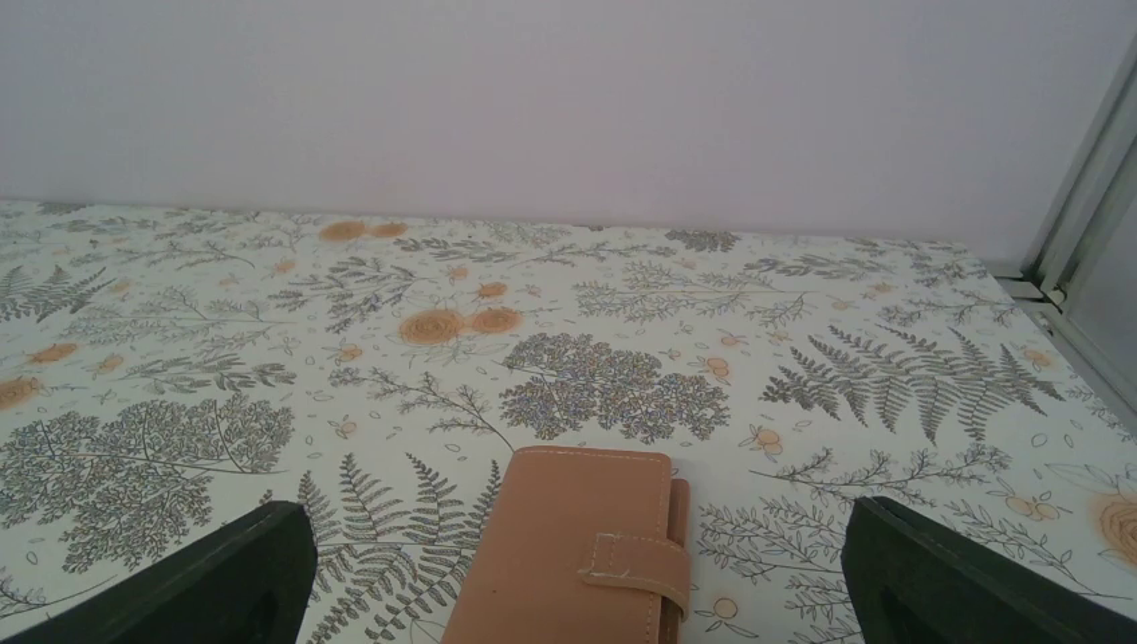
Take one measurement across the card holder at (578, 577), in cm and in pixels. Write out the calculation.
Actual size: about 7.5 cm
Edge pixels: (480, 545), (684, 545)
Size in the image = 684 - 480 = 204 px
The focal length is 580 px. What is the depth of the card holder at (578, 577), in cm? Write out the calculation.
Depth = focal length * actual size / size in the image = 580 * 7.5 / 204 = 21.3 cm
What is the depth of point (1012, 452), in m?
0.269
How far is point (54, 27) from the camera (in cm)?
46.9
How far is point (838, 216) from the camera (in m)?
0.453
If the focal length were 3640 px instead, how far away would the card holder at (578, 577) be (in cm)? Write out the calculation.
Depth = focal length * actual size / size in the image = 3640 * 7.5 / 204 = 133.8 cm
